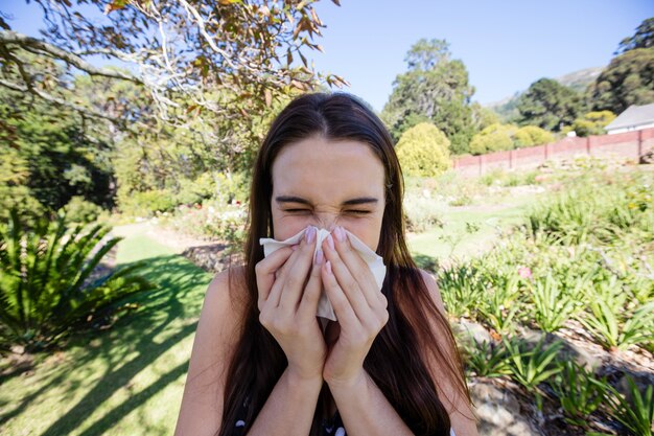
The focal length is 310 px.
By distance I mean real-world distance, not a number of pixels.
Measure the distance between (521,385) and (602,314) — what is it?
1.39 metres

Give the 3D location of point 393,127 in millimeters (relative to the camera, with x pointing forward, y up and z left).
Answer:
(44938, 13239, -9663)

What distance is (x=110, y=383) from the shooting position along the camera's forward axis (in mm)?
3404

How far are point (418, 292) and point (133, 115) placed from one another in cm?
435

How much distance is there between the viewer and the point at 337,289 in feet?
3.43

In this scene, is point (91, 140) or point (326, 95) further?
point (91, 140)

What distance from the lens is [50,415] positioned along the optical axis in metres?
2.93

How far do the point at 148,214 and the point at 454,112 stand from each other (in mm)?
40859

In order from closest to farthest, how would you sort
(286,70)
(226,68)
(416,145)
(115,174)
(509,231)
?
(286,70) < (226,68) < (509,231) < (416,145) < (115,174)

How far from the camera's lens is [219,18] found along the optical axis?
9.59 ft

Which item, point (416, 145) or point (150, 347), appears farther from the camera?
point (416, 145)

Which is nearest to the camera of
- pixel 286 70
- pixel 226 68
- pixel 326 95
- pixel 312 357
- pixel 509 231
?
pixel 312 357

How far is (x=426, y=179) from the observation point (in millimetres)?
16562

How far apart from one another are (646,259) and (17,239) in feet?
28.1

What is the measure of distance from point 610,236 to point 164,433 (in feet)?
23.6

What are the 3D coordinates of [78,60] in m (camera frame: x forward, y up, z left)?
(2.76, 1.41, 2.22)

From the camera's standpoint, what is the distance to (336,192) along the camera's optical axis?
1213 mm

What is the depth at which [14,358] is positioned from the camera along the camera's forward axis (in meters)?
3.90

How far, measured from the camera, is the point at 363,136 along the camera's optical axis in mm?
1354

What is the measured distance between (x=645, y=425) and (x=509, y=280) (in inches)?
74.9

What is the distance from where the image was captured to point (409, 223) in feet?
33.6

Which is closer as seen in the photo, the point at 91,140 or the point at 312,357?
the point at 312,357

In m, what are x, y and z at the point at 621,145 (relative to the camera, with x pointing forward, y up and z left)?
(23.23, 5.43, -22.15)
